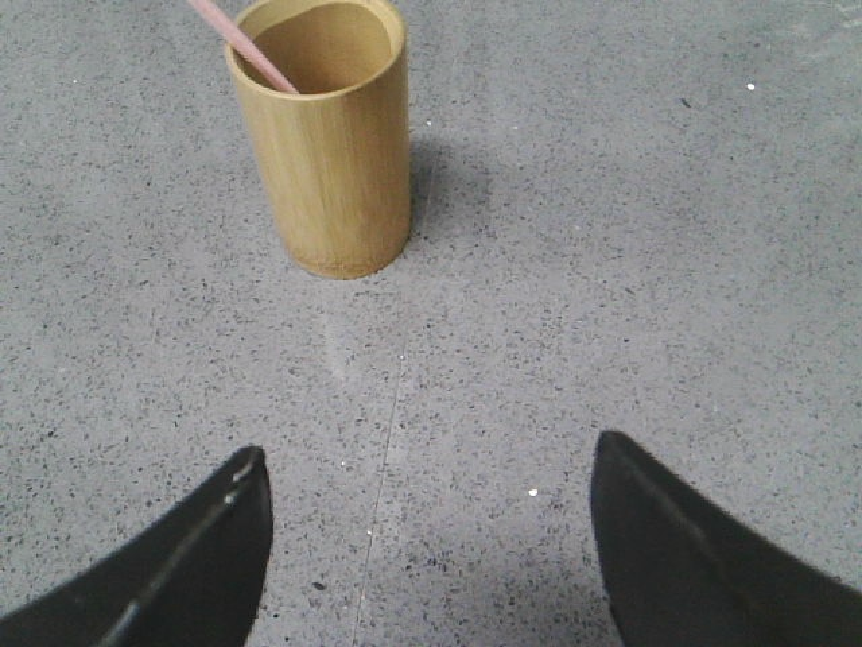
Question: How far is the yellow-brown bamboo cup near (330, 140) from the tool's pointing line, up or down, in the wrist camera image in centimeters? Just the number. Positive means down.
Answer: -4

Question: Determine how far the end effector tips are from the pale pink chopstick near (244, 46). (in centimeters) Just the number.
Answer: 24

Question: You're trying to reach the yellow-brown bamboo cup near (330, 140). Move left or right?
Answer: left

